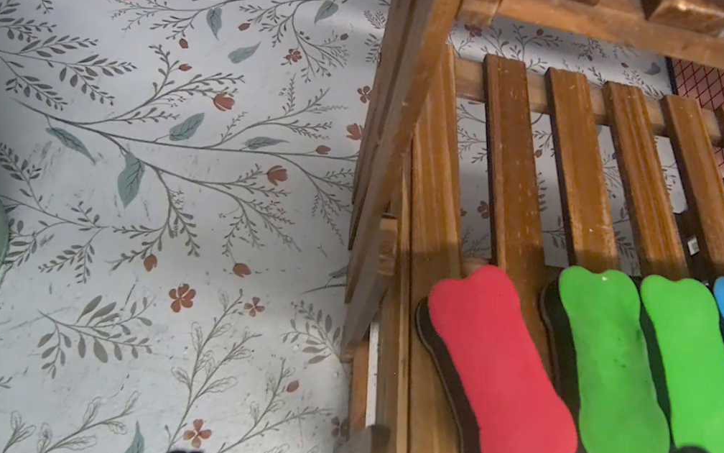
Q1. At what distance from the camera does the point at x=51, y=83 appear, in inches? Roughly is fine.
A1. 15 inches

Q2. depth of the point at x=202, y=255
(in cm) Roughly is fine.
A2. 35 centimetres

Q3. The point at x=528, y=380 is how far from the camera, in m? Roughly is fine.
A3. 0.17 metres

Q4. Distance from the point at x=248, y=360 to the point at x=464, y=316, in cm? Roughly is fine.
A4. 19 centimetres

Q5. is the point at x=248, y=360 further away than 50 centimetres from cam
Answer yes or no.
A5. no

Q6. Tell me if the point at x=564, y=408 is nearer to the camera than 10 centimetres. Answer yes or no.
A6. no

